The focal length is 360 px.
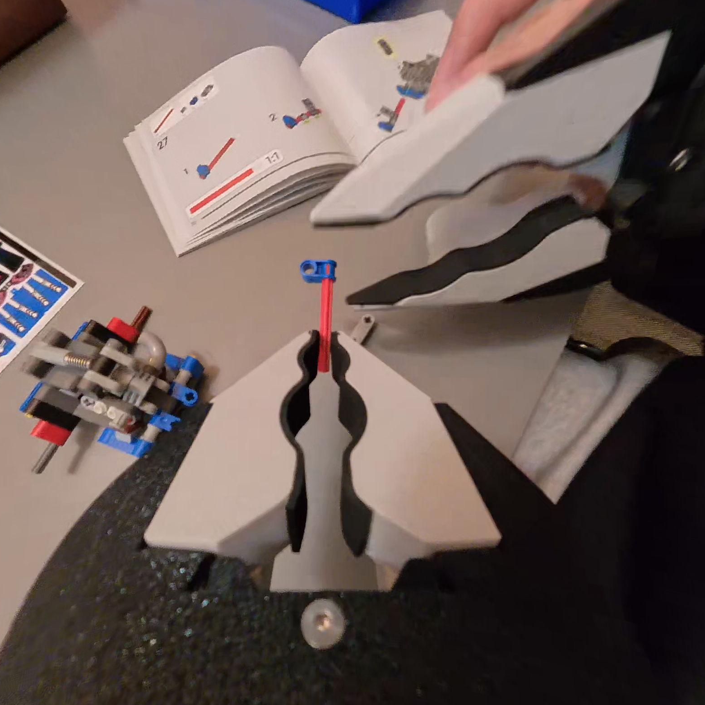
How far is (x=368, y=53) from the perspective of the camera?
27.1cm

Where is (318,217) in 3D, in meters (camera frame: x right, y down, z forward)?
(-0.013, -0.046, 0.128)

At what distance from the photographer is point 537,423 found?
0.274 metres

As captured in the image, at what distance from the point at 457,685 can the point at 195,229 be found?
24.7 centimetres

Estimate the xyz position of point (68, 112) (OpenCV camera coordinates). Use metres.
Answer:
(-0.204, -0.171, 0.256)

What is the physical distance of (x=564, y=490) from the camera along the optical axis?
235 mm

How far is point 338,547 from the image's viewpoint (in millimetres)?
182

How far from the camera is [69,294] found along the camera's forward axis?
0.213 metres

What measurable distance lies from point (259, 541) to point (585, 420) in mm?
279

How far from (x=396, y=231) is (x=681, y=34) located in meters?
0.152

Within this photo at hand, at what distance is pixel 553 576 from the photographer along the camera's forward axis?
0.060 meters

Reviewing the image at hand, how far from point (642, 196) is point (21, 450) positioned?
0.997ft

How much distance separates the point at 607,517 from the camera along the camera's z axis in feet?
0.684

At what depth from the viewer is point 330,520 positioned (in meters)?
0.186

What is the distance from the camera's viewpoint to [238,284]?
22.4cm

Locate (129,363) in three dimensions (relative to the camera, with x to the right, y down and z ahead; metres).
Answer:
(-0.097, 0.005, 0.150)

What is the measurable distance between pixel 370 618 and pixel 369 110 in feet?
0.942

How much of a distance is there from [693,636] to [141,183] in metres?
0.372
